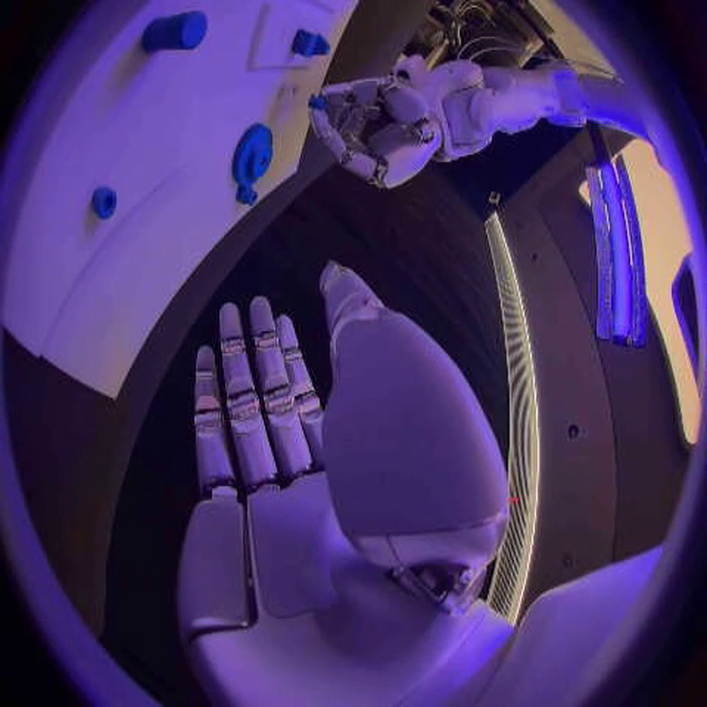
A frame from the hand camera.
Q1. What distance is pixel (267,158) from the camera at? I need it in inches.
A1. From the lens, pixel (267,158) is about 7.0 in away.

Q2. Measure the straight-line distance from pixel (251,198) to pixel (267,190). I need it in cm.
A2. The real-world distance between pixel (251,198) and pixel (267,190) is approximately 7.6 cm.

